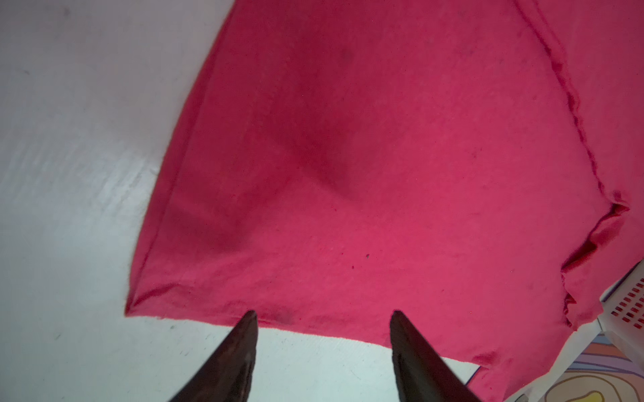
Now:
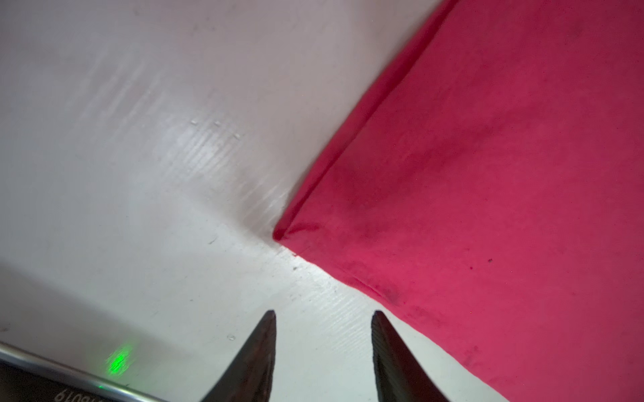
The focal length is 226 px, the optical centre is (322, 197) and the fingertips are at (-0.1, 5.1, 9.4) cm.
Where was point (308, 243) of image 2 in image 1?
[166, 305]
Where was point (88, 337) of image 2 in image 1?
out of view
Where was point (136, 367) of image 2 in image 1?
out of view
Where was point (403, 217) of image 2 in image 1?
[262, 248]
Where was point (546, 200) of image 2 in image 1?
[394, 193]
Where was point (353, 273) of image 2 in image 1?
[230, 313]
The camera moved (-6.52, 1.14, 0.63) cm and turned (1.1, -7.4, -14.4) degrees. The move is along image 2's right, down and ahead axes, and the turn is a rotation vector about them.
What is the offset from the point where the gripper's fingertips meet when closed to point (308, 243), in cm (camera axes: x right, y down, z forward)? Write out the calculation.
Same point in image 1: (166, 305)
Lens distortion: small
Without the rotation = (166, 305) rotated by (-1.1, 7.4, 14.4) degrees = (185, 266)
Shift in x = 185 - 308 = -123 px
Pixels from centre = 185 - 322 = -137 px
Depth = (focal length × move right - pixels from centre × move ahead) / shift = (226 × (-6.52) - (-137) × 0.63) / (-123) = (-1473.52 - (-86.31)) / (-123) = -1387.21 / (-123) = 11.3 cm
Right of the camera = (x - centre x) × depth / focal length = (308 - 322) × 11.3 / 226 = -0.7 cm
Down from the camera = (y - centre y) × depth / focal length = (243 - 197) × 11.3 / 226 = 2.3 cm
Offset = (right, down, depth) - fingertips = (-0.7, 2.3, 11.3) - (-0.1, 5.1, 9.4) = (-0.6, -2.8, 1.9) cm
Between the fingers? no
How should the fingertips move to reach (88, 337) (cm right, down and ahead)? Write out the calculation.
Same point in image 1: out of view, so can't triangulate
Estimated depth ≈ 12.1 cm
Right of the camera ≈ -12.6 cm
Down from the camera ≈ 7.1 cm
Offset = (right, down, depth) - fingertips = (-12.6, 7.1, 12.1) - (-0.1, 5.1, 9.4) = (-12.5, 2.0, 2.7) cm
Between the fingers? no
